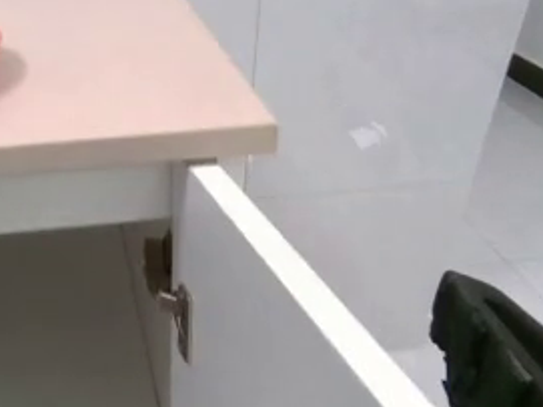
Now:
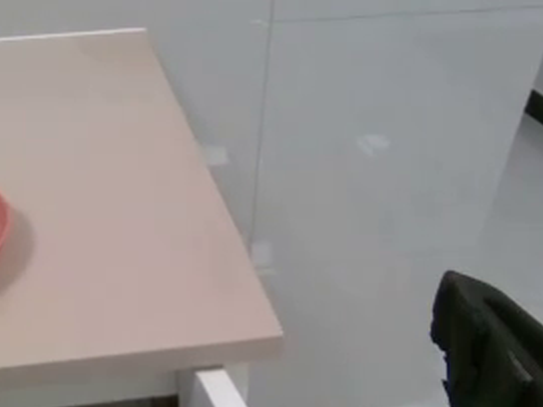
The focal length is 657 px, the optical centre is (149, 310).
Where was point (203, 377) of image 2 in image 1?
[197, 172]
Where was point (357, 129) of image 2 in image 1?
[352, 54]
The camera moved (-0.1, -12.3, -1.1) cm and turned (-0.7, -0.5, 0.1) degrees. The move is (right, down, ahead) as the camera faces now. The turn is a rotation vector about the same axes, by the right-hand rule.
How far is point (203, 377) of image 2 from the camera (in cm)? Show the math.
Same point in image 1: (197, 172)
Lens distortion: small
With the camera's turn undone = (197, 172) rotated by (0.7, 0.5, -0.1) degrees = (203, 163)
Disparity in y = 163 - 377 = -214 px
Pixels from centre = 163 - 310 = -147 px
Depth = (focal length · move down - pixels from centre · move ahead) / disparity = (657 · (-12.3) - (-147) · (-1.1)) / (-214) = (-8081.1 - 161.7) / (-214) = -8242.8 / (-214) = 38.5 cm
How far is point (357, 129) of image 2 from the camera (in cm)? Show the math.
Same point in image 1: (352, 54)
Lens distortion: small
With the camera's turn undone = (352, 54) rotated by (0.7, 0.5, -0.1) degrees = (359, 44)
Disparity in y = 44 - 129 = -85 px
Pixels from centre = 44 - 310 = -266 px
Depth = (focal length · move down - pixels from centre · move ahead) / disparity = (657 · (-12.3) - (-266) · (-1.1)) / (-85) = (-8081.1 - 292.6) / (-85) = -8373.7 / (-85) = 98.5 cm
